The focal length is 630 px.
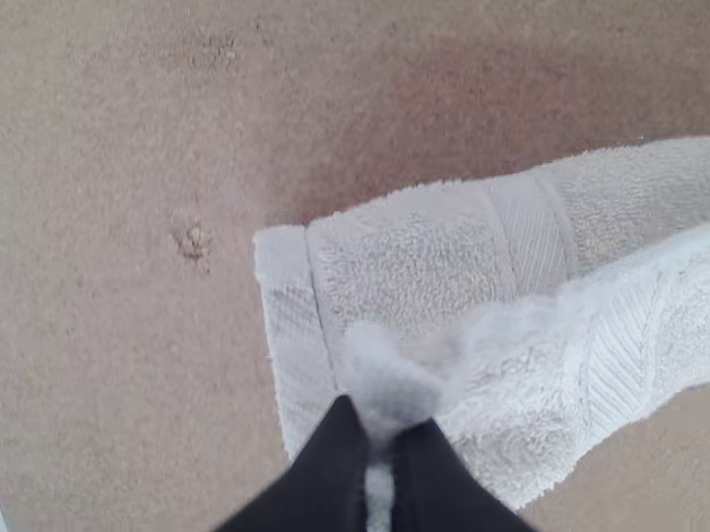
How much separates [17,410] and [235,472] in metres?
0.101

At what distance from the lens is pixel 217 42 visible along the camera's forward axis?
0.666 ft

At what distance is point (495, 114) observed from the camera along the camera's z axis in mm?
209

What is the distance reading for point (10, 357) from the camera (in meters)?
0.218

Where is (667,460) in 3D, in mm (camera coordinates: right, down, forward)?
(137, 85, 231)

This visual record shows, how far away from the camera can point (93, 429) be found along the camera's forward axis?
0.731 ft

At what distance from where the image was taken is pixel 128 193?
0.688ft

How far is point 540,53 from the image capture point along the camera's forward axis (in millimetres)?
206

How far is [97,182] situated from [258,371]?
3.61 inches

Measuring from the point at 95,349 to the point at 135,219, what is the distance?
0.053m

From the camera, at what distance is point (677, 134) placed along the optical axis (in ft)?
0.688

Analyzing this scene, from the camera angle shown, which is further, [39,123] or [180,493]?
[180,493]

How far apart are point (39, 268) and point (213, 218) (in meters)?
0.076

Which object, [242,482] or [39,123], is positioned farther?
[242,482]

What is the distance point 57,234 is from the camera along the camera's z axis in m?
0.211

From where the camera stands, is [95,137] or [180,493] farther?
[180,493]

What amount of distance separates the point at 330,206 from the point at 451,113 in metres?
0.053

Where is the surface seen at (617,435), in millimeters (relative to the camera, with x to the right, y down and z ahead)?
(107, 70, 229)

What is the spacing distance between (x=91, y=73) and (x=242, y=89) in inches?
2.43

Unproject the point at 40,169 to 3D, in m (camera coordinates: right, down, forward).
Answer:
(-0.122, -0.037, 0.208)

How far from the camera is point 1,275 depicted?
8.40 inches
